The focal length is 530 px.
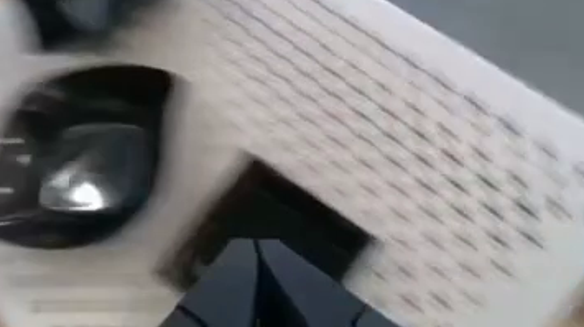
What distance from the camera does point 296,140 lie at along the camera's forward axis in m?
0.237

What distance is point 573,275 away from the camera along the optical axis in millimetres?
205

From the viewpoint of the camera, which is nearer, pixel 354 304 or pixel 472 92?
pixel 354 304

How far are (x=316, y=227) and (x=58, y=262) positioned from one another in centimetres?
11.9

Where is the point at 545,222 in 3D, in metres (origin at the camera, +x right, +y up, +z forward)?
(0.092, -0.022, 0.213)

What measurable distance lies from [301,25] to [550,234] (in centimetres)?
13.5

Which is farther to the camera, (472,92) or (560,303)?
(472,92)

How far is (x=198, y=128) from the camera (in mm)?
244

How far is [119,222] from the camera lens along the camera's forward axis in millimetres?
213

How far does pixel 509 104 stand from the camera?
0.230m

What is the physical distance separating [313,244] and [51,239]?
108 millimetres

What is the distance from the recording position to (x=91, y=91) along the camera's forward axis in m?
0.233

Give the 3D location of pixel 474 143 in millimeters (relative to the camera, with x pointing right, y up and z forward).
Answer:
(72, 8, 226)

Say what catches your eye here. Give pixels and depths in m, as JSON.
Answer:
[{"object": "small square plate", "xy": [259, 227], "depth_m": 0.220}, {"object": "round plate", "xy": [73, 176], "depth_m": 0.221}]

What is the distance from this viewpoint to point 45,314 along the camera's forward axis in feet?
0.732

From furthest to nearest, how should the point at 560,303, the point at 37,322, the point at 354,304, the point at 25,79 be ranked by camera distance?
1. the point at 25,79
2. the point at 37,322
3. the point at 560,303
4. the point at 354,304

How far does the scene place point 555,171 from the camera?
219 millimetres

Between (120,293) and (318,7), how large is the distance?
160 mm
